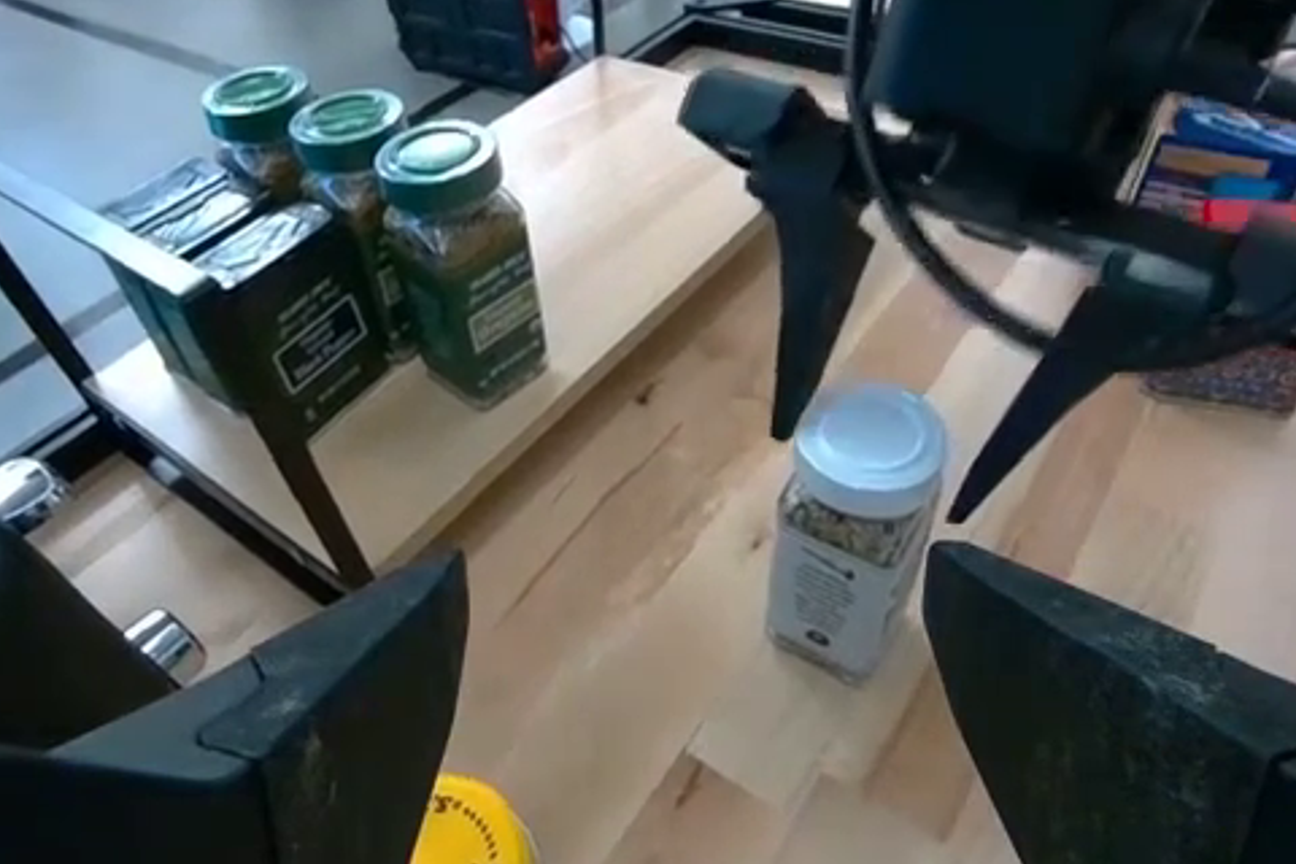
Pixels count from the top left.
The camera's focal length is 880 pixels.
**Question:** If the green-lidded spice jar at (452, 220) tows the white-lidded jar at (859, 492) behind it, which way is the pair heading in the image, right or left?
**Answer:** Left

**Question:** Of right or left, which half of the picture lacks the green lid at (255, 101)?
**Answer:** Right

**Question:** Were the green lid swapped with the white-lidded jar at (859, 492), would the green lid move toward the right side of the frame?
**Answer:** Yes

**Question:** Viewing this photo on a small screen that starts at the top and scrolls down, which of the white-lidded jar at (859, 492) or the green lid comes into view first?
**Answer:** The green lid

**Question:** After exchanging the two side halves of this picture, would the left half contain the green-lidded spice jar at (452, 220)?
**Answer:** No

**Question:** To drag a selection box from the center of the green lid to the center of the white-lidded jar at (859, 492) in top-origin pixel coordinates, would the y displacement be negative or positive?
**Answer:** Positive

